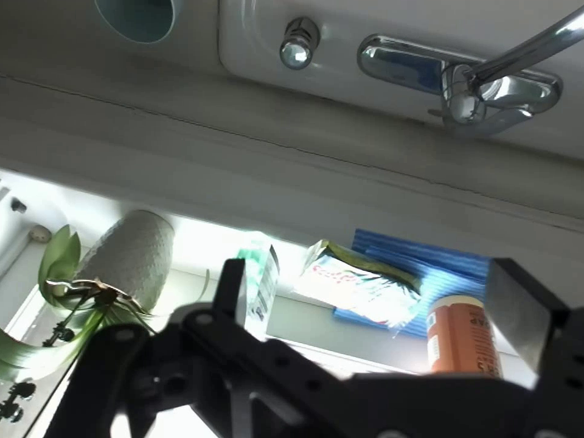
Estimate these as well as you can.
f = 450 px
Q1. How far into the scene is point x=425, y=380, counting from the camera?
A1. 95 millimetres from the camera.

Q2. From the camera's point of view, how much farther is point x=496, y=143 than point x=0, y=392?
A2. by 163 millimetres

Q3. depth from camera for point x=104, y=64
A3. Roughly 623 millimetres.

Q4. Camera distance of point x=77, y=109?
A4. Around 581 millimetres.

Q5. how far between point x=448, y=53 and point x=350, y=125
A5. 148 millimetres

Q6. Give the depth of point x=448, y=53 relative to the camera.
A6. It's 549 millimetres away.

